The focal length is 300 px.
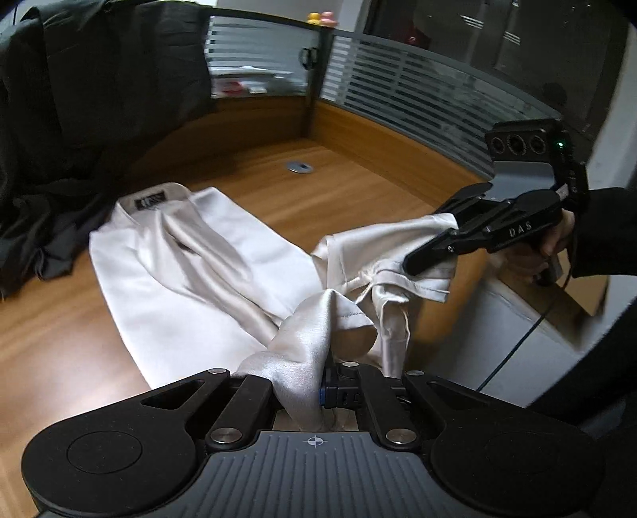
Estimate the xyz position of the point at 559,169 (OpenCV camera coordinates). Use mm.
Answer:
(194, -84, 171)

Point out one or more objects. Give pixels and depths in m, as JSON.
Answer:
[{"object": "white satin garment", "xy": [187, 271], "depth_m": 0.297}, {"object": "wooden desk", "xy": [319, 191], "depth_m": 0.511}, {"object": "slatted partition", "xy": [398, 80], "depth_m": 0.578}]

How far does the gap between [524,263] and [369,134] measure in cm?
55.0

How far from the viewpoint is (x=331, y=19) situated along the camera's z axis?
20.99 inches

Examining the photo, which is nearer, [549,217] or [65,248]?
[549,217]

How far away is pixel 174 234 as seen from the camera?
0.34 meters

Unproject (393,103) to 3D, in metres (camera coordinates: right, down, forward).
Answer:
(0.181, -0.406, 0.614)

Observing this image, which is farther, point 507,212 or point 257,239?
point 257,239

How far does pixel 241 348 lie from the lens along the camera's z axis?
10.25 inches

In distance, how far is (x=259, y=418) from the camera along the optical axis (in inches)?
2.62

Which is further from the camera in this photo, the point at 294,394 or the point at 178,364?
the point at 178,364

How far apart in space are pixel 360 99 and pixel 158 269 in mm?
632

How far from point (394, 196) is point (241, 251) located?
0.35 m

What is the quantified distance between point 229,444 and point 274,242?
0.33 meters

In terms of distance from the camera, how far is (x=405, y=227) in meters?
0.18

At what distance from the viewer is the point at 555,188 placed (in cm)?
17.7

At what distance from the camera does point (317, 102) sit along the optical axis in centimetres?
67.7

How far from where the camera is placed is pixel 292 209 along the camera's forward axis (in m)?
0.45
